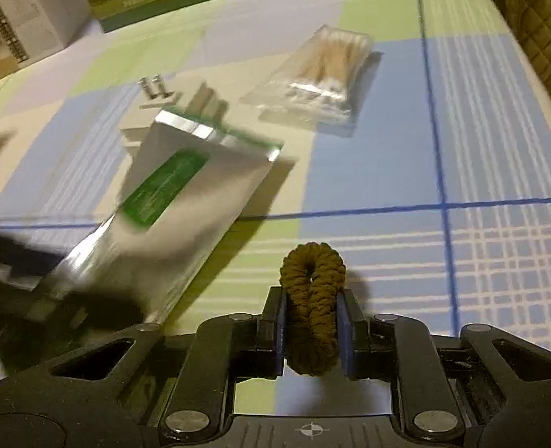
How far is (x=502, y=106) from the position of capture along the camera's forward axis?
0.768 ft

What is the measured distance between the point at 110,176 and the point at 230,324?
23.9 cm

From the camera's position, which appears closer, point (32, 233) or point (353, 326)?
point (353, 326)

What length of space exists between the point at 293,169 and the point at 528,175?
0.135m

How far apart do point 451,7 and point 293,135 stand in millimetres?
209

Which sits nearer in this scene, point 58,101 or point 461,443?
point 461,443

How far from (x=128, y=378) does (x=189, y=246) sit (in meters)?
0.135

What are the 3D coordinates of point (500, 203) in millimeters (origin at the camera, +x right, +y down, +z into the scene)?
(114, -9, 194)

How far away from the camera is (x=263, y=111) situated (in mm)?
292

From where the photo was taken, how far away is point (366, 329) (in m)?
0.096

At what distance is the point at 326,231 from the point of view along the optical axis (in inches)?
8.44

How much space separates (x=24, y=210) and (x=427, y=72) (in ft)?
1.090

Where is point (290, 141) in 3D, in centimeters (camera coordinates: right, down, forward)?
(0.9, -5.2, 26.5)

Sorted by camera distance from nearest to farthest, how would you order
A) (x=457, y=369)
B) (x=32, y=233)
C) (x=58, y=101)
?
(x=457, y=369)
(x=32, y=233)
(x=58, y=101)

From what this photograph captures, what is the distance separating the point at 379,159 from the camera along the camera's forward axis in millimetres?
235

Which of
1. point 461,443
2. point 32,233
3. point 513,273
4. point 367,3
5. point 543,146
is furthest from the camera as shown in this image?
point 367,3

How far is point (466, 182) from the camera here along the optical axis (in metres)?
0.208

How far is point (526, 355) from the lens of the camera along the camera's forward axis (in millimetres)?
71

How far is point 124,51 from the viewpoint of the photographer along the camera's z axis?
441 mm

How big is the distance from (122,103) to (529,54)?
508 mm

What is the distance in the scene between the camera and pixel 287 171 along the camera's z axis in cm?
24.9

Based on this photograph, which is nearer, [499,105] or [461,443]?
[461,443]

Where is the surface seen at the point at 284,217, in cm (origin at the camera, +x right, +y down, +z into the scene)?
(0.5, -0.4, 22.8)
